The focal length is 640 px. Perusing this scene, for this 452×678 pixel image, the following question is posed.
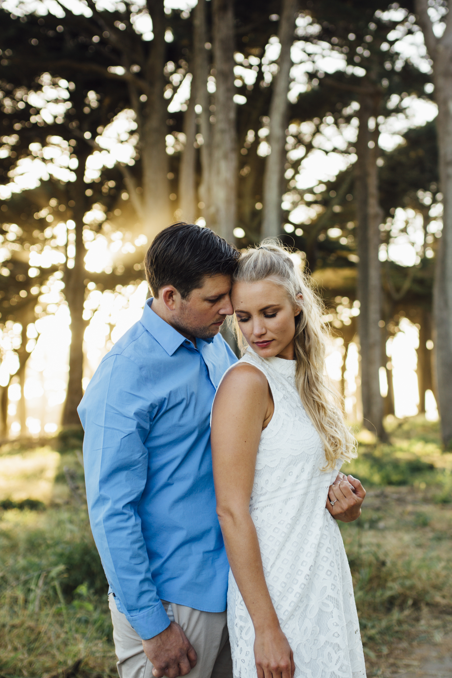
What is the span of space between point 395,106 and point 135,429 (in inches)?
655

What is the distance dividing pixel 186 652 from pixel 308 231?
14.0m

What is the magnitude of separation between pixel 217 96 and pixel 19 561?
7278mm

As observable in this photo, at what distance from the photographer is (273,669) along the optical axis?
1828mm

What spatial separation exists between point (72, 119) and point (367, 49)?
6928 millimetres

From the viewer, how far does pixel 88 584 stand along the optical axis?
16.2ft

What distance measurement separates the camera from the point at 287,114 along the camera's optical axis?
36.3 feet

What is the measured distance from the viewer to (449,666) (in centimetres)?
417

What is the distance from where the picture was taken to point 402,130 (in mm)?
18229

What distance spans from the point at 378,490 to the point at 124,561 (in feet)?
25.5

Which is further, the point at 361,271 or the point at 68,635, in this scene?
the point at 361,271

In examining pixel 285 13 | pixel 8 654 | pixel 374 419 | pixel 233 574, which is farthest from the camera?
pixel 374 419

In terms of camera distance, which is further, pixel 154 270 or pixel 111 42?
pixel 111 42

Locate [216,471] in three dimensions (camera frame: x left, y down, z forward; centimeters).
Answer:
(3, 38, 189)

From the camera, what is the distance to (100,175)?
55.3ft

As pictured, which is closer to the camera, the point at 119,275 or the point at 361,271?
the point at 361,271

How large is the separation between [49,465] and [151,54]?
838 centimetres

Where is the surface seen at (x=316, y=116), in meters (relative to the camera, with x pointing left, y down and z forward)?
(-2.13, -5.24, 14.71)

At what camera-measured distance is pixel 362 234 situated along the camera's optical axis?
15.7 meters

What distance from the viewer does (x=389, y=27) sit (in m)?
12.6

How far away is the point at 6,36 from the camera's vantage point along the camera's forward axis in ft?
37.6

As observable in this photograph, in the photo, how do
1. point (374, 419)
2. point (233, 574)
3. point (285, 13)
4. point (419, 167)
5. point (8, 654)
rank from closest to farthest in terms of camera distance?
1. point (233, 574)
2. point (8, 654)
3. point (285, 13)
4. point (374, 419)
5. point (419, 167)

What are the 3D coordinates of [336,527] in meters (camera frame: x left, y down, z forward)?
(-0.35, 0.60, 2.10)
